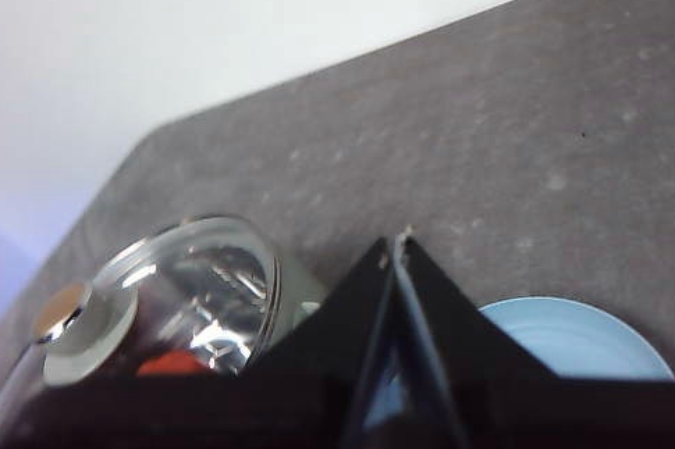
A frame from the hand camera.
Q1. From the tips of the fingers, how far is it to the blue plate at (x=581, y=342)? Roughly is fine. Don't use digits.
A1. three hundred nine millimetres

